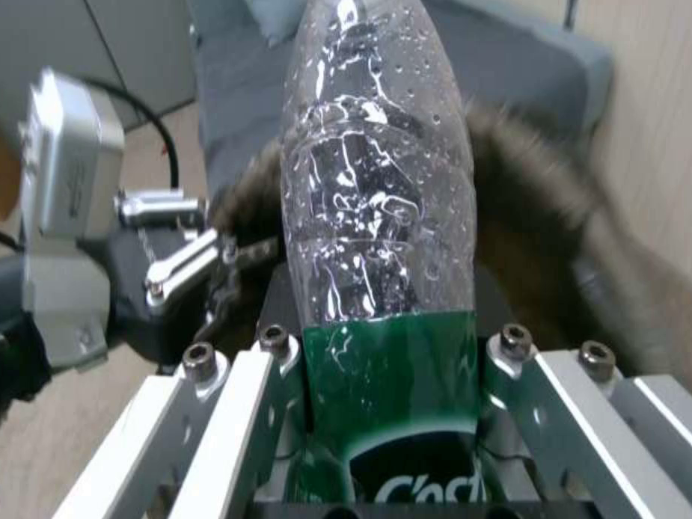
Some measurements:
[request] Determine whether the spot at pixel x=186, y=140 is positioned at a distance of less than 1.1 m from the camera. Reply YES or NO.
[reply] NO
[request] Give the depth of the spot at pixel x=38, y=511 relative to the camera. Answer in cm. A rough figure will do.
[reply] 70 cm
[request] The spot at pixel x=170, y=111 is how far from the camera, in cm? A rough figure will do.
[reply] 174 cm
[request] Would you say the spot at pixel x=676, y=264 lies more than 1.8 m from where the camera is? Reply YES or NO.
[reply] NO
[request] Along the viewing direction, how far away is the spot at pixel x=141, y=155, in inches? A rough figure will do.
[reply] 63 in
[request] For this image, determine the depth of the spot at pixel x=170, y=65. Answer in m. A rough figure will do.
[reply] 1.65 m
